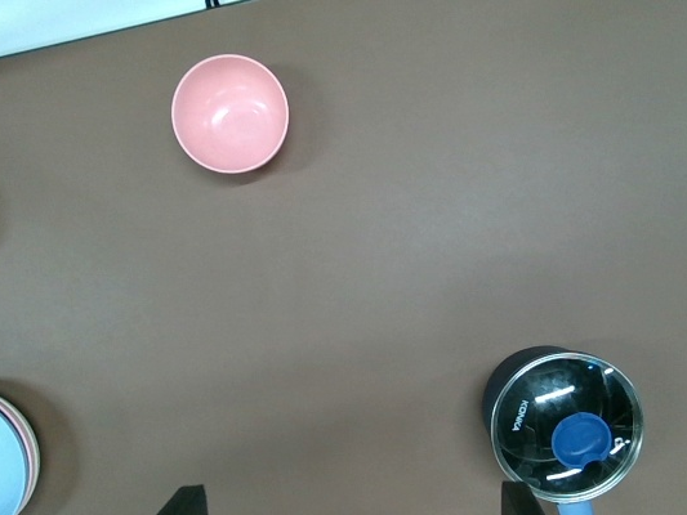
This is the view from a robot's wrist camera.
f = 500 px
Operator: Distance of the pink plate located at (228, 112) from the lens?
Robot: Around 60.8 cm.
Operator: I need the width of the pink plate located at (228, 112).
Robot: Around 13.4 cm.
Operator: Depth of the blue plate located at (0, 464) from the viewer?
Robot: Around 63.5 cm.
